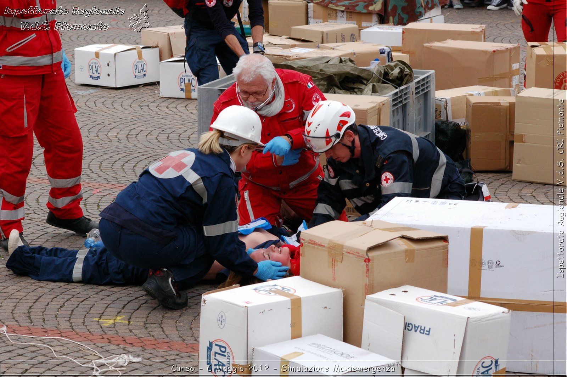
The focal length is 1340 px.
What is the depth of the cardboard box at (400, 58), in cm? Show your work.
Opposite edges: (391, 55), (409, 59)
Physical size ≈ 20.5 cm
Apparent size = √((409 − 391)² + (59 − 55)²) = 18 px
Depth = focal length × physical size / apparent size = 1340 × 20.5 / 18 = 1526.1 cm
